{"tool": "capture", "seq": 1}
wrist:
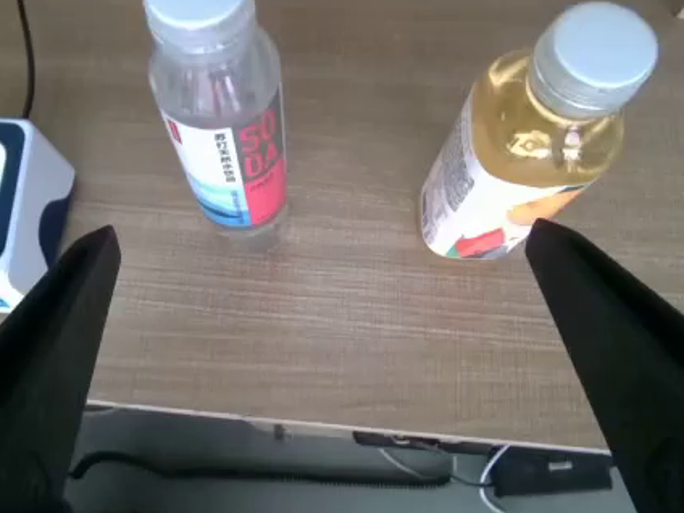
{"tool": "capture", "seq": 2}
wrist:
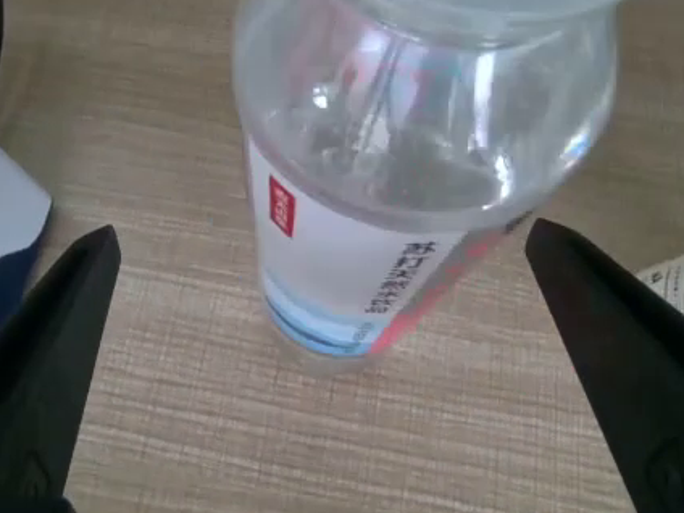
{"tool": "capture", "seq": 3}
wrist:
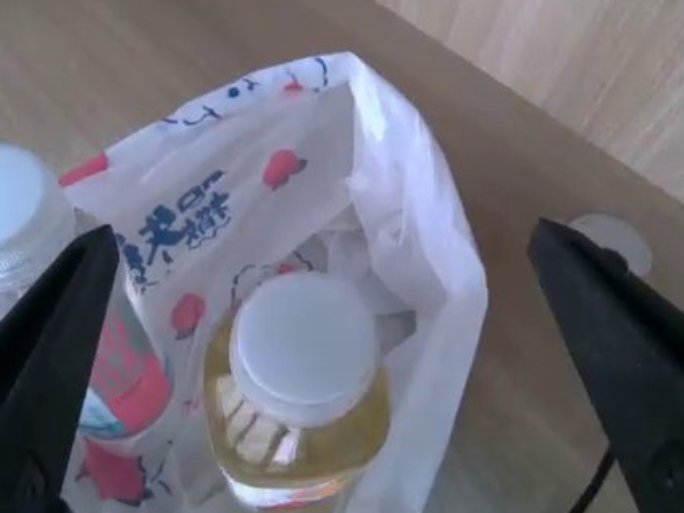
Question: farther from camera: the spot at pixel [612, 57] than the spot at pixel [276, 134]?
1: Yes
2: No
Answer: 1: Yes

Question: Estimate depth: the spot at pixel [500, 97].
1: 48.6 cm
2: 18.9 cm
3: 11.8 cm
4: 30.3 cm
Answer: 1: 48.6 cm

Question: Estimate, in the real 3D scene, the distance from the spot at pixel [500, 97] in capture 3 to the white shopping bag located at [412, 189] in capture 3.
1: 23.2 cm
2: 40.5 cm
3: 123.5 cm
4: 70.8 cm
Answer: 1: 23.2 cm

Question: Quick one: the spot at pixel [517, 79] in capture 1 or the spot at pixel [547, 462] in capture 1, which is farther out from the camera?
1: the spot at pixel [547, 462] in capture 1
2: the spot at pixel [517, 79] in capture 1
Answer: 1: the spot at pixel [547, 462] in capture 1

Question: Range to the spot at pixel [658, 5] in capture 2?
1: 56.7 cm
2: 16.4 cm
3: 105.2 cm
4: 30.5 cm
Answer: 4: 30.5 cm

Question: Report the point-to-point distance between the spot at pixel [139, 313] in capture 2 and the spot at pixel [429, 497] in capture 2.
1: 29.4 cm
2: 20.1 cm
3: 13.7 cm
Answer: 3: 13.7 cm

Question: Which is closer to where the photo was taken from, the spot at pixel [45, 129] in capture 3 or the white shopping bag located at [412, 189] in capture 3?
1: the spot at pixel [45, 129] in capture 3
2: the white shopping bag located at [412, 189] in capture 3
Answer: 2: the white shopping bag located at [412, 189] in capture 3

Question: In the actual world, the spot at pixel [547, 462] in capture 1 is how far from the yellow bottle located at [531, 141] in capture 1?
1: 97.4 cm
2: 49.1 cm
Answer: 1: 97.4 cm

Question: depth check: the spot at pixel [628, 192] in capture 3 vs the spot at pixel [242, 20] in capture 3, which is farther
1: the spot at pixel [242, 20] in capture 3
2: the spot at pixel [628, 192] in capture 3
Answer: 1: the spot at pixel [242, 20] in capture 3

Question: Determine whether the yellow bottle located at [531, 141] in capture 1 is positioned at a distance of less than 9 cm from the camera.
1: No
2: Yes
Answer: 1: No

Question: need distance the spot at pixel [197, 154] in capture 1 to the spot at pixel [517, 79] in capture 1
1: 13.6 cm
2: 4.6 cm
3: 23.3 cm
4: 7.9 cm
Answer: 1: 13.6 cm

